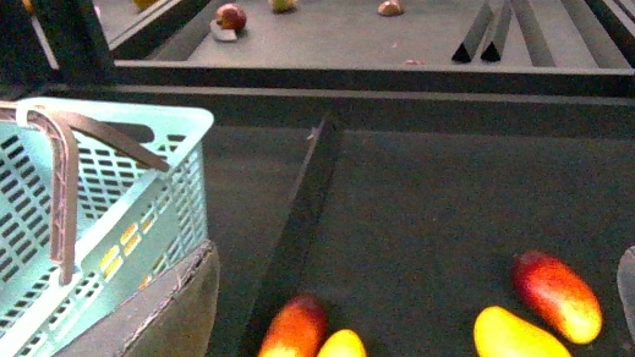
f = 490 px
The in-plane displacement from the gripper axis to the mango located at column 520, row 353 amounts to 0.128 m to the right and 0.332 m down.
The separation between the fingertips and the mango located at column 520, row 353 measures 0.424 m.
